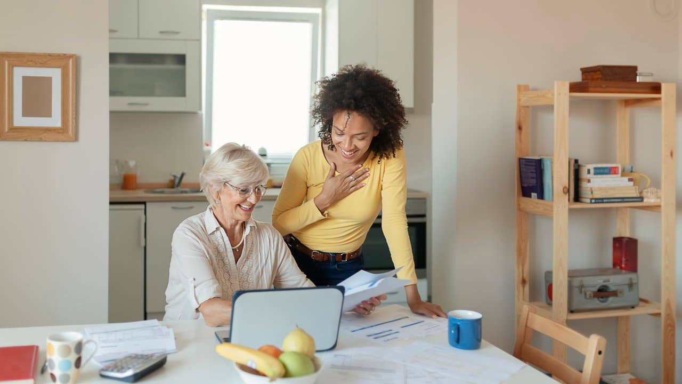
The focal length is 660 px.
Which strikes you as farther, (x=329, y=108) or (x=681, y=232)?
(x=681, y=232)

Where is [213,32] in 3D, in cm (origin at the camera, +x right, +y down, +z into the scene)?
(-92, -115, 481)

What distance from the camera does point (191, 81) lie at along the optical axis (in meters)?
4.39

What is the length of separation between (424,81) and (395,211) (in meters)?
2.86

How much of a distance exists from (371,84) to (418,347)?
897mm

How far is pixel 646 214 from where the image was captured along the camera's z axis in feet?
10.7

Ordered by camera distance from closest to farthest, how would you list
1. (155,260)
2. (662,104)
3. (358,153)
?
(358,153) → (662,104) → (155,260)

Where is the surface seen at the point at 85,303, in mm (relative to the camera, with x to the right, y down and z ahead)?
(-1179, 515, 3068)

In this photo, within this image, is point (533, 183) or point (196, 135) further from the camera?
point (196, 135)

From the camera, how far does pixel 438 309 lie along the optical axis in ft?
6.57

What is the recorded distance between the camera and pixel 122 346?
1.60 meters

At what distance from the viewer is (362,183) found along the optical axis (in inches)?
90.0

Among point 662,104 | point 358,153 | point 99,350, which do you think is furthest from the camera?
point 662,104

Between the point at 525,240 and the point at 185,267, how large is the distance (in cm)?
175

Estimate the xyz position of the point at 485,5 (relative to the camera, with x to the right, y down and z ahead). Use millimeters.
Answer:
(657, -845, 3018)

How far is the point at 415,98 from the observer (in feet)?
16.2

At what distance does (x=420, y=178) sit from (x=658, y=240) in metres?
1.95

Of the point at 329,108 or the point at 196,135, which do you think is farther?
the point at 196,135

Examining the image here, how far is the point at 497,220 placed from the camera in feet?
10.2

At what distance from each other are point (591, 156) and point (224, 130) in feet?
8.84

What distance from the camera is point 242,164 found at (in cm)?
200

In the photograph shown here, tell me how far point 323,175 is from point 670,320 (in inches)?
70.1

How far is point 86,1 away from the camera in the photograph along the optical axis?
2979 mm
